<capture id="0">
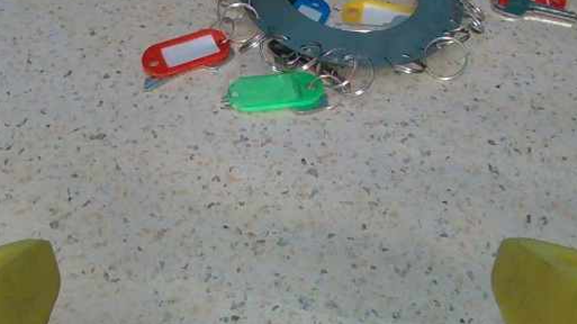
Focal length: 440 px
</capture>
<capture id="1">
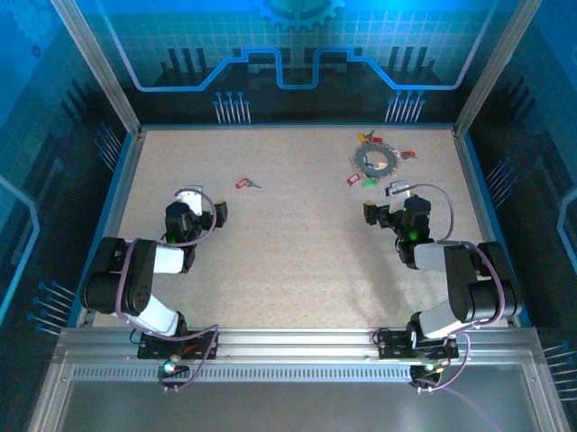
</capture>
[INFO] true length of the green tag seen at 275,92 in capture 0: 5.0 cm.
